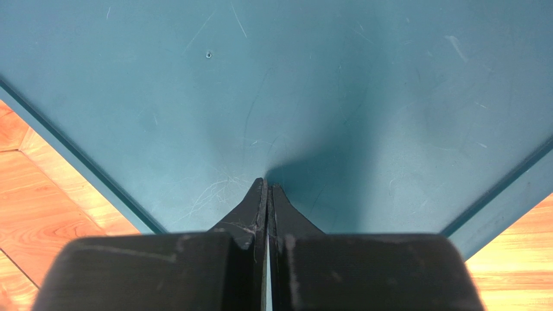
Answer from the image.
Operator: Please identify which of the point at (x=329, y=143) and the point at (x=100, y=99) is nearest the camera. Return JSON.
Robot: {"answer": "point at (x=329, y=143)"}
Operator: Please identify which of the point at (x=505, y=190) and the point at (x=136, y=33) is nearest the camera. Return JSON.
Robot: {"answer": "point at (x=505, y=190)"}
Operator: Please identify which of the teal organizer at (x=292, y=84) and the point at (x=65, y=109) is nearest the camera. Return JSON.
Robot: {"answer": "teal organizer at (x=292, y=84)"}
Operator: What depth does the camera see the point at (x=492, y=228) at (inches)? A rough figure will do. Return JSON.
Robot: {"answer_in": 5}
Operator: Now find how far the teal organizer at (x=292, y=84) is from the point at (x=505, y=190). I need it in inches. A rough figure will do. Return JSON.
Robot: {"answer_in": 4}
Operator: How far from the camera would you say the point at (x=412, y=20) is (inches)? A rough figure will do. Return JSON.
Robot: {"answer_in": 5}
